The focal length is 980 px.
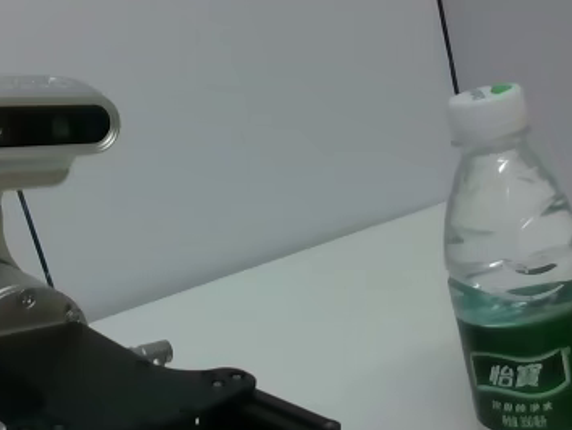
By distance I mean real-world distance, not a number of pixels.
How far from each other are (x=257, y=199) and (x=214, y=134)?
0.236 feet

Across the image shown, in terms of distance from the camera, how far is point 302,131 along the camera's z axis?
876 millimetres

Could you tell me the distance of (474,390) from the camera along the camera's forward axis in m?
0.454

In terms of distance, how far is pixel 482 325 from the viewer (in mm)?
431

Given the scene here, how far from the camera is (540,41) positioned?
77.8cm

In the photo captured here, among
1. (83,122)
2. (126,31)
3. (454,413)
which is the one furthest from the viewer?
(126,31)

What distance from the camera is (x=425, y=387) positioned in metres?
0.572

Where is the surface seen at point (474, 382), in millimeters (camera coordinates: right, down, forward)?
(86, 77, 450)

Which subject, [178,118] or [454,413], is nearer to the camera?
[454,413]

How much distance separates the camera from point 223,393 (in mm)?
326

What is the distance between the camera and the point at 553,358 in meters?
0.424

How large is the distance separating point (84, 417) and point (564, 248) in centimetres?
21.8

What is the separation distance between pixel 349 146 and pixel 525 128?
0.478 metres

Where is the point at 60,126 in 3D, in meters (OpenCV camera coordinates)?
(-0.086, -0.034, 0.371)

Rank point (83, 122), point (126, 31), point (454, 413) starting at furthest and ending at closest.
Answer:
point (126, 31), point (454, 413), point (83, 122)

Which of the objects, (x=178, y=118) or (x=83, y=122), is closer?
(x=83, y=122)

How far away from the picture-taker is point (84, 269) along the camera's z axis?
2.760ft

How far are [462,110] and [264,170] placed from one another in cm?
46.9

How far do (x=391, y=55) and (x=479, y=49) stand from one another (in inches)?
3.00

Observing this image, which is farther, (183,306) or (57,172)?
(183,306)

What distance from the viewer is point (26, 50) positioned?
2.586ft

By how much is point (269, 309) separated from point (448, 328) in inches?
6.49

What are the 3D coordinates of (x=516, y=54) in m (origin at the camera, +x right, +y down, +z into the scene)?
(0.187, -0.130, 0.814)
